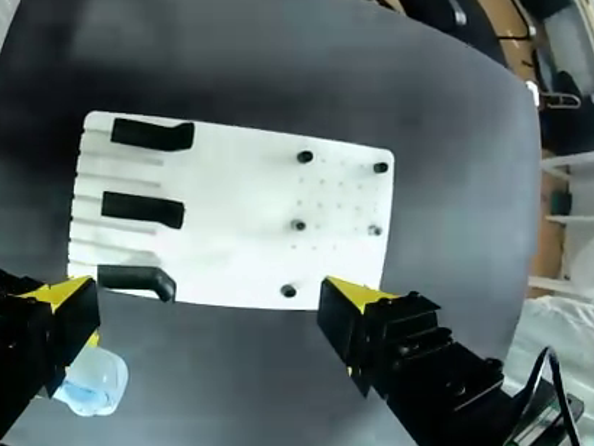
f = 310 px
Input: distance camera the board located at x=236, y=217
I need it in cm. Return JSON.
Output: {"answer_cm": 25.7}
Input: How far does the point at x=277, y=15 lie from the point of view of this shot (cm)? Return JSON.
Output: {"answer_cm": 25.9}
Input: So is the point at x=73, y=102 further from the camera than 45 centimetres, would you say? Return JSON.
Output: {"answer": false}
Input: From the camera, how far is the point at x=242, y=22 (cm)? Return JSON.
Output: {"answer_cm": 25.0}
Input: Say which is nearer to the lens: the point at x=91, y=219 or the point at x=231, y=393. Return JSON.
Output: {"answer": "point at x=91, y=219"}
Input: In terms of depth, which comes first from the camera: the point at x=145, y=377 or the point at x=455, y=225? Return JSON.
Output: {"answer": "point at x=145, y=377"}
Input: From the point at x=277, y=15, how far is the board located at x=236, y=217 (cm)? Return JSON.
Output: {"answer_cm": 20.8}
